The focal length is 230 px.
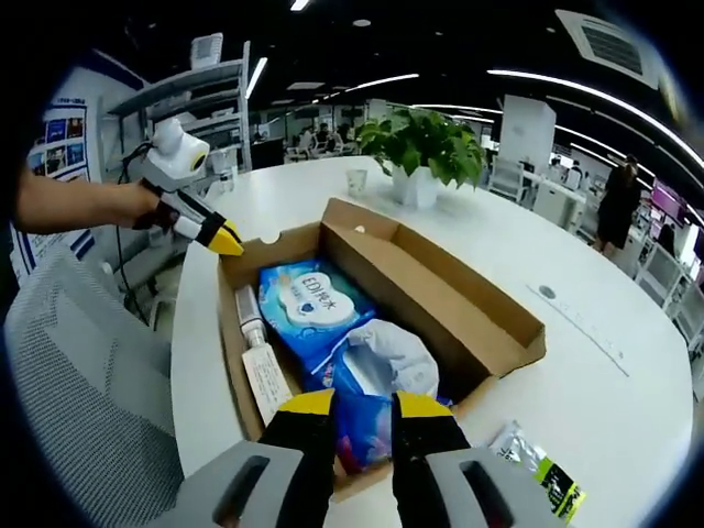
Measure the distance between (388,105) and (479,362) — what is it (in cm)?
686.3

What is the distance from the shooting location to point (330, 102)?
5.020m

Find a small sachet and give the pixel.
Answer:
(534, 462)

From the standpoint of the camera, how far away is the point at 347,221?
35.0 cm

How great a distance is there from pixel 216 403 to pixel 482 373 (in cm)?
25.3

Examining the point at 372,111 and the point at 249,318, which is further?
the point at 372,111

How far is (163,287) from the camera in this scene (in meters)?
1.409

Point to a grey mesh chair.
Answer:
[77,363]

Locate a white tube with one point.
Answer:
[264, 380]

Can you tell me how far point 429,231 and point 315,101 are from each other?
6.764 m

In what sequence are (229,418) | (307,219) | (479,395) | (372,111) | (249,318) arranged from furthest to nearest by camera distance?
(372,111)
(307,219)
(249,318)
(229,418)
(479,395)

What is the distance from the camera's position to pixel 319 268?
0.329 metres

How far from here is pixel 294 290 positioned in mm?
286

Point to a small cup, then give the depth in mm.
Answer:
[354,179], 696 mm

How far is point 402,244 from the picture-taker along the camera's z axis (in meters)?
0.401

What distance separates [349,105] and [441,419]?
23.226ft

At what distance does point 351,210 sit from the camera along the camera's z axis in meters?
0.346

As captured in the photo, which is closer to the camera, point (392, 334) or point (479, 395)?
point (479, 395)

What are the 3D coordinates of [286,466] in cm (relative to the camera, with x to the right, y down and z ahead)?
(-2.1, 5.2, 4.8)

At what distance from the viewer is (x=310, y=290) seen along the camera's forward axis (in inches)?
11.09

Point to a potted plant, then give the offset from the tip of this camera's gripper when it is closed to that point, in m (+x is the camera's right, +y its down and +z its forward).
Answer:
(424, 138), offset (0.143, -0.415, 0.358)

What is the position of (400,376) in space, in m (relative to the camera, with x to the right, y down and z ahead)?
(0.029, 0.071, 0.163)

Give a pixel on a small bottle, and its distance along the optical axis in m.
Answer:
(251, 308), 0.263 m
